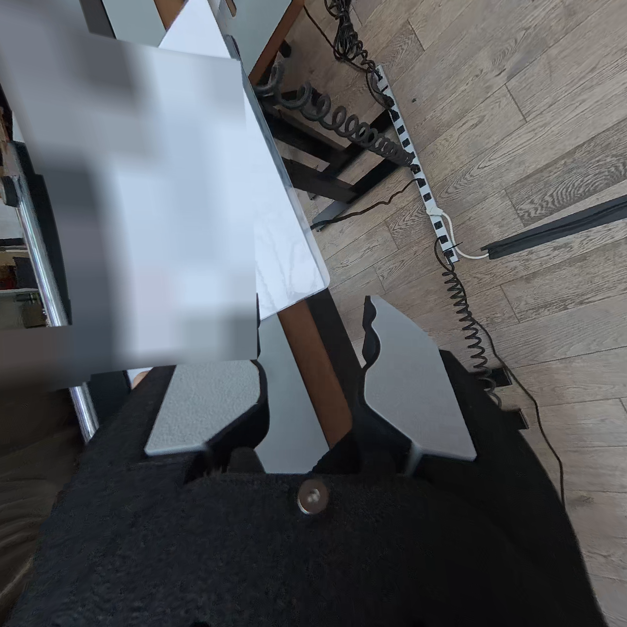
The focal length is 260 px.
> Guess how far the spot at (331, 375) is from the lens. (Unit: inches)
7
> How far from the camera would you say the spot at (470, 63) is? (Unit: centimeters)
100
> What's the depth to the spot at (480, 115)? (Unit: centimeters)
101
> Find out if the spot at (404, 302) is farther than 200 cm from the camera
Nope.
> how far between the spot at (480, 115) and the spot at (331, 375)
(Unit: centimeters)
132
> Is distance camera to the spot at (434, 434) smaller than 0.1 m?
Yep.
